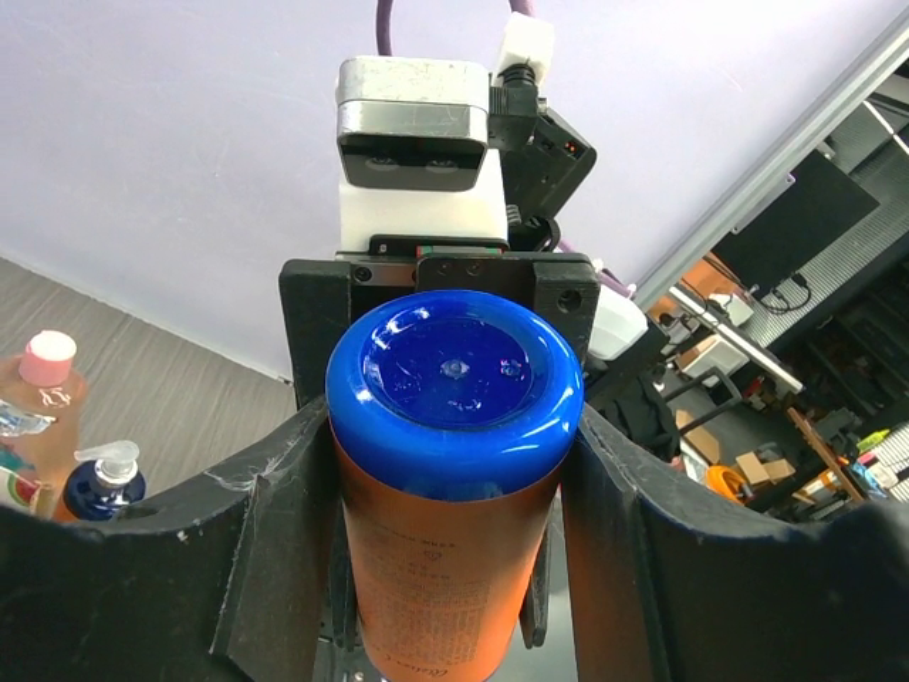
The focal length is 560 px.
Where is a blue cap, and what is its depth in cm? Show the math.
Pixel: (456, 390)
Edge pixels: (327, 395), (583, 395)
Size in the image = 583 - 327 = 256 px
Physical size ≈ 5.2 cm
Distance from the camera = focal length × physical size / size in the image = 560 × 5.2 / 256 = 11.4 cm
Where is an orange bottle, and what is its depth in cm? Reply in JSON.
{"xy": [43, 394], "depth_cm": 41.7}
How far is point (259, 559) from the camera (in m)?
0.085
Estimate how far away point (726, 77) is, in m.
0.653
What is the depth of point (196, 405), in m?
0.698
